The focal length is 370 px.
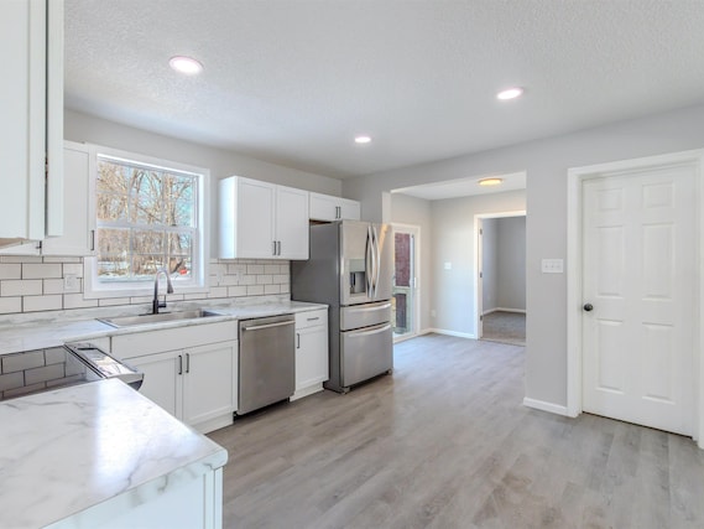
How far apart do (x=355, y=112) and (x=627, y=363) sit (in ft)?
9.68

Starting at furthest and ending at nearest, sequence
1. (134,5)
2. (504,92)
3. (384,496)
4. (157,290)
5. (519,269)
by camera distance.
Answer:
(519,269) → (157,290) → (504,92) → (384,496) → (134,5)

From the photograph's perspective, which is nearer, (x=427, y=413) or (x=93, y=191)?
(x=93, y=191)

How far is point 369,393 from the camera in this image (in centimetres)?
371

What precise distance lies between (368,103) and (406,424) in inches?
96.5

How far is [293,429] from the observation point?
288cm

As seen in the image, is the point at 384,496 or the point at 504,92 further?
the point at 504,92

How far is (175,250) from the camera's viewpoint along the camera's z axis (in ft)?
10.9

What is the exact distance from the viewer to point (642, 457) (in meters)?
2.56

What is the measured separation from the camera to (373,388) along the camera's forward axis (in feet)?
12.7

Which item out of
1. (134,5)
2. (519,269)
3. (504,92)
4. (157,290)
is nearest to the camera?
(134,5)

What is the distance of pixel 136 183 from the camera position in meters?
3.06

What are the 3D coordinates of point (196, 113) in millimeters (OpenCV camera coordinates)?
(-1150, -1110, 2680)

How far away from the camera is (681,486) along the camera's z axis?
7.37 ft

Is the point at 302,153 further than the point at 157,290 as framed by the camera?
Yes

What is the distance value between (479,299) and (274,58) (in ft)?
16.8

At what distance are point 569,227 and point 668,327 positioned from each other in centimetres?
102

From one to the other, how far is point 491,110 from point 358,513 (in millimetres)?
2719

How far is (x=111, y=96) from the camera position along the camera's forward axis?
7.81ft

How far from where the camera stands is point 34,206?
594 mm

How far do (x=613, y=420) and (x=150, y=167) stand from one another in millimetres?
4394

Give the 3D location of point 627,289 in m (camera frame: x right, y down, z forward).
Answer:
(2.22, 0.20, 3.11)

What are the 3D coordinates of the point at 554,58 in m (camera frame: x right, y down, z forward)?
(1.10, -1.12, 2.08)
